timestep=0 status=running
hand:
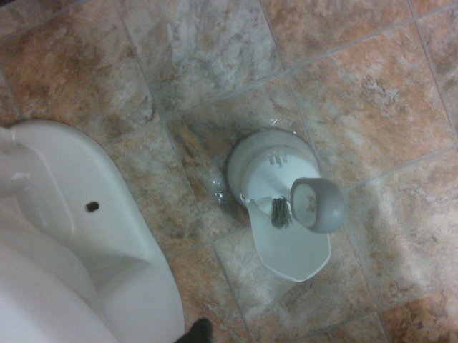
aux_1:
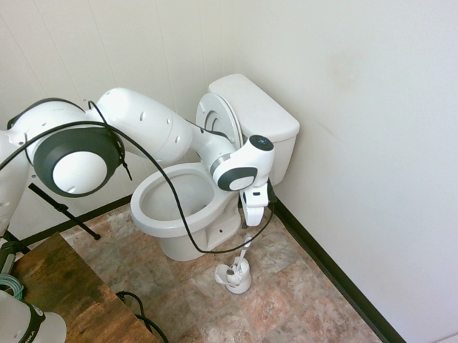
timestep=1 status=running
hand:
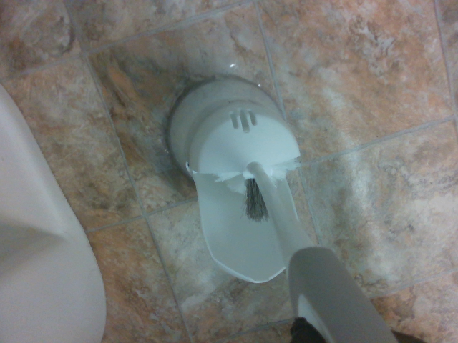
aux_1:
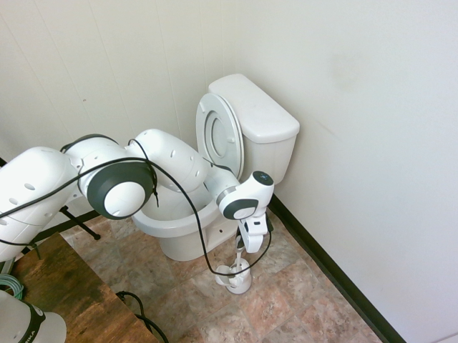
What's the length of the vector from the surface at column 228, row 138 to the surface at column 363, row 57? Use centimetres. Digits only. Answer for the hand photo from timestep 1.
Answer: 24.8
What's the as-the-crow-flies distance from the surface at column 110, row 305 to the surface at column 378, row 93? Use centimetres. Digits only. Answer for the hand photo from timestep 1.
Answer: 42.4
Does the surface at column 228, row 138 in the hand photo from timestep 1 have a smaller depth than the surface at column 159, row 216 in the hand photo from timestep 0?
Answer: yep
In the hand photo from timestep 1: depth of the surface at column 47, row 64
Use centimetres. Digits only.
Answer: 48.6
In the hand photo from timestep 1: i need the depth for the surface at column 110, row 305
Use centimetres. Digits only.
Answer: 56.1
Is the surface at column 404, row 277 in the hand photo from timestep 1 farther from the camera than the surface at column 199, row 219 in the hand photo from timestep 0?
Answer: nope
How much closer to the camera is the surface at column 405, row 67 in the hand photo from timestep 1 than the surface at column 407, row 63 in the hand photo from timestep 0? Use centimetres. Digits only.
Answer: 12.8
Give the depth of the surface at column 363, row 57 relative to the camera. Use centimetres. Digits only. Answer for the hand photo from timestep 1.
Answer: 50.3
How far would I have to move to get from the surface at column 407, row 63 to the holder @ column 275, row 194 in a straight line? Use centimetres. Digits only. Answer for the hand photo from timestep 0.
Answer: 31.9
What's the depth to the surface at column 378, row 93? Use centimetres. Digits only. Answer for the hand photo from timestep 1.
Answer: 51.4
